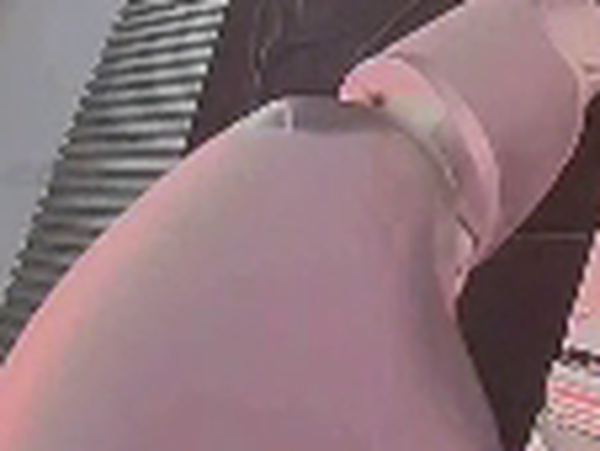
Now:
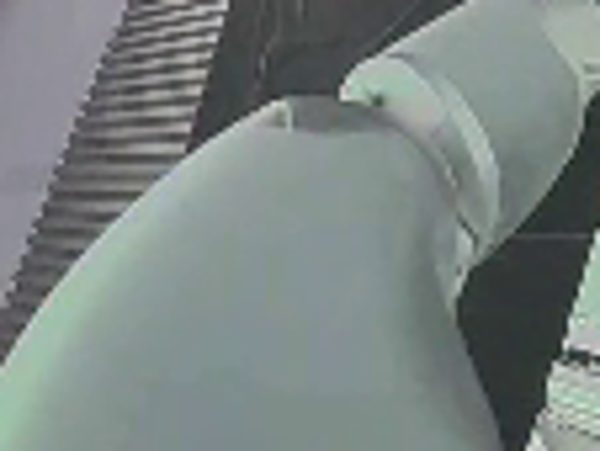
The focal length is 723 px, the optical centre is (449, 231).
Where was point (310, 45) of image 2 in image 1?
[309, 42]
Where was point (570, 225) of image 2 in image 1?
[570, 225]
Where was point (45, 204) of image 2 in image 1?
[43, 199]
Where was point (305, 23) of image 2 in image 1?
[304, 20]
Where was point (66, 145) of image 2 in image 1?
[64, 141]
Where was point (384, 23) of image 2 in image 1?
[383, 21]
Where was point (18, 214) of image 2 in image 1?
[16, 210]
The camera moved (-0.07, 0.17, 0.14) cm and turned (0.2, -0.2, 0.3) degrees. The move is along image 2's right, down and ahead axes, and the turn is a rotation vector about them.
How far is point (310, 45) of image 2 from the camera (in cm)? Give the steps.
Same point in image 1: (309, 42)
Lens distortion: too large to triangulate
Depth ≈ 114.9 cm
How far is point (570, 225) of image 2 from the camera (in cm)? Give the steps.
Same point in image 1: (570, 225)
Lens distortion: small
Without the rotation = (570, 225) rotated by (-0.2, 0.2, -0.3) degrees = (573, 227)
Parallax in x = 573 - 570 = 3 px, too small to triangulate
Depth ≈ 80.5 cm
